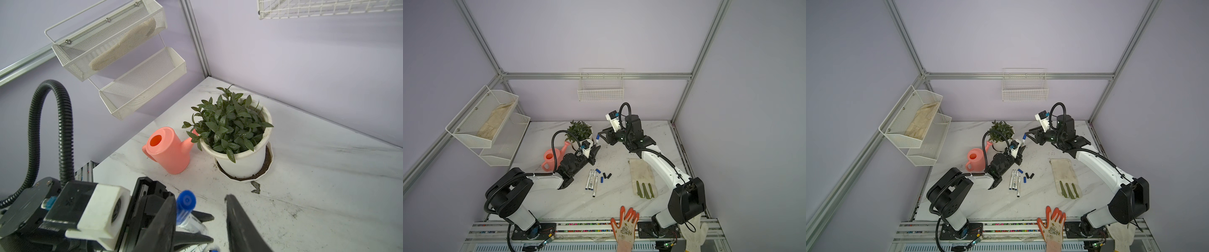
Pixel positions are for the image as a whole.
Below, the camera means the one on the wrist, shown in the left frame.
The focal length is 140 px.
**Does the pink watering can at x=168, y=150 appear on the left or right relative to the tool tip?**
Left.

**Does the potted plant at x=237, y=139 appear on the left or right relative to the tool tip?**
Right.

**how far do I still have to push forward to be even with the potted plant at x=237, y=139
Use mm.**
164 millimeters.

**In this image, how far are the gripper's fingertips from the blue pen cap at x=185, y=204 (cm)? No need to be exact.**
2 centimeters.

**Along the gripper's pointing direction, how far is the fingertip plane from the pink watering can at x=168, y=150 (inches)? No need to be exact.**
10 inches.

